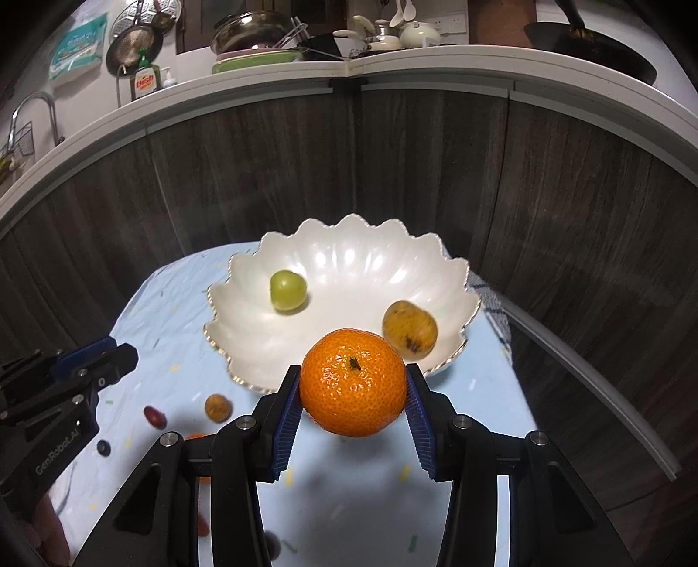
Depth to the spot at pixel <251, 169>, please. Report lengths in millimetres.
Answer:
Roughly 482 millimetres from the viewpoint.
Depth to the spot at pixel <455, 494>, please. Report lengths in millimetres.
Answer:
Roughly 48 millimetres from the viewpoint.
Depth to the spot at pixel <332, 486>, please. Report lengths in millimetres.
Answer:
Roughly 182 millimetres from the viewpoint.
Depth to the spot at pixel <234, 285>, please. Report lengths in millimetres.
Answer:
Roughly 300 millimetres from the viewpoint.
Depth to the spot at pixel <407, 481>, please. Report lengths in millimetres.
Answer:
Roughly 180 millimetres from the viewpoint.
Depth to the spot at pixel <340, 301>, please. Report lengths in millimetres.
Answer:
Roughly 339 millimetres from the viewpoint.
